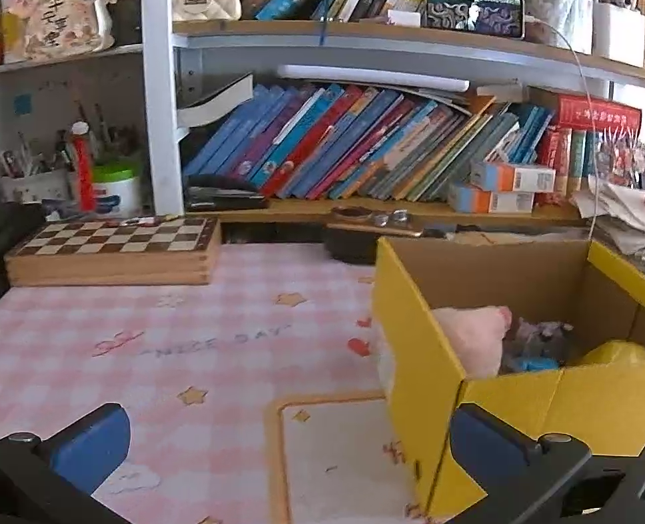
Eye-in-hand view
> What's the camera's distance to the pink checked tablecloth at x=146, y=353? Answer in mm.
about 468 mm
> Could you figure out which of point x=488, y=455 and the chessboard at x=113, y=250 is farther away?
the chessboard at x=113, y=250
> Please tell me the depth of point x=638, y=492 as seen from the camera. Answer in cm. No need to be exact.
about 7 cm
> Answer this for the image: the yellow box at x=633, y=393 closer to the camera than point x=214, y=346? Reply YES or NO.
YES
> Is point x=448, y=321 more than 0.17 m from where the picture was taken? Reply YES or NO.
YES
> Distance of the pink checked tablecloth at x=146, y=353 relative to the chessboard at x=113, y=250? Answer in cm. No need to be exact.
about 19 cm
